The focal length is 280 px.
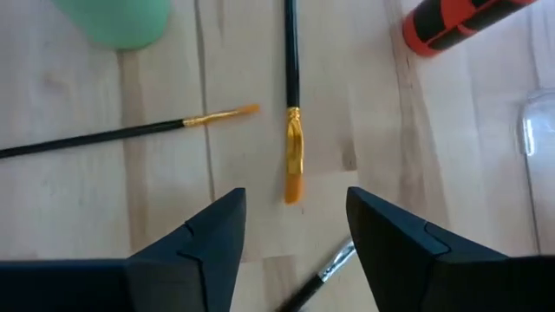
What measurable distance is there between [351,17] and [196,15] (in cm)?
9.5

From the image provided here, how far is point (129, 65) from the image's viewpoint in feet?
0.504

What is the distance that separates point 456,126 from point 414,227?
0.471ft

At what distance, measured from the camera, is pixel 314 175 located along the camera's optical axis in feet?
0.545

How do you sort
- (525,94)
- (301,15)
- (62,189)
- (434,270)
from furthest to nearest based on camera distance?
(525,94) > (301,15) > (62,189) > (434,270)

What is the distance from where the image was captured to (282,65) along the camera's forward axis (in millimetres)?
168

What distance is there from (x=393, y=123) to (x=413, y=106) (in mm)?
19

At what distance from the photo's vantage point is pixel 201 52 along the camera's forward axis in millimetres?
161

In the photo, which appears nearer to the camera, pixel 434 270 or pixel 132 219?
pixel 434 270

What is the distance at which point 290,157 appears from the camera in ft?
0.536

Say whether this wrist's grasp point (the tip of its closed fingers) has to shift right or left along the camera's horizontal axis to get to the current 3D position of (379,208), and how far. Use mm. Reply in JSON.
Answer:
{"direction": "right", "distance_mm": 21}

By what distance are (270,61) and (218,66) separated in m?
0.031

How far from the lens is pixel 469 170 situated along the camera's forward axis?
0.183m

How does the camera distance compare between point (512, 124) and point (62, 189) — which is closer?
point (62, 189)

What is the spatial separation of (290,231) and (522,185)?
16.3cm

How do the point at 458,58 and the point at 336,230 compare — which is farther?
the point at 458,58

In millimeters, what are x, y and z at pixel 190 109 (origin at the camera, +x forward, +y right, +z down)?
(157, -48, -24)

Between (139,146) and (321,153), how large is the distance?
10.2cm

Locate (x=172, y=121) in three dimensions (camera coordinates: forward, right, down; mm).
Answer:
(154, -57, -17)

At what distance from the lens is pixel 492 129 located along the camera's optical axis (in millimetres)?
188

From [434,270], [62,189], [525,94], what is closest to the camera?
[434,270]

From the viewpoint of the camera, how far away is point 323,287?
162 millimetres

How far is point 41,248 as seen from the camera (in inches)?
5.54

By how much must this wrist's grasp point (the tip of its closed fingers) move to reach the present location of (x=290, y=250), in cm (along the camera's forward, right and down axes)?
(5.2, -0.2, 3.7)

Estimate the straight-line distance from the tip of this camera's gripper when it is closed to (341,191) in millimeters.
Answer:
65

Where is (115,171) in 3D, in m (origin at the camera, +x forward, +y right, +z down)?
(0.149, -0.085, 0.009)

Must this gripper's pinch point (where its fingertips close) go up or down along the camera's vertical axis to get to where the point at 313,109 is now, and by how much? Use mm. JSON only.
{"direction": "up", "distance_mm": 45}
